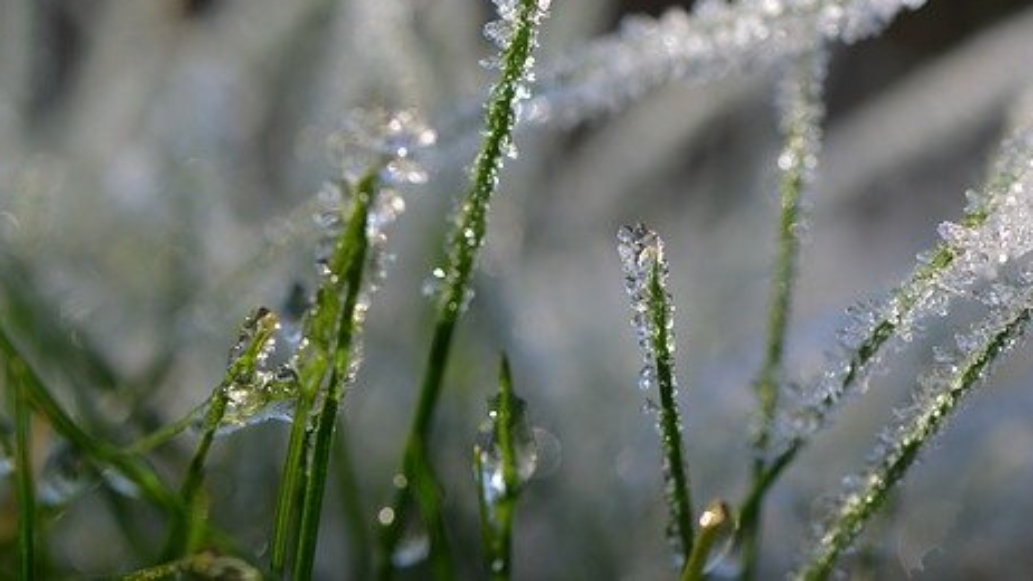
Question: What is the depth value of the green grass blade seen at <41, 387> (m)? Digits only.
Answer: 0.146

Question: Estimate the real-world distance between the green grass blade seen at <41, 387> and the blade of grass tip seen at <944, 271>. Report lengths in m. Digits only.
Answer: 0.049

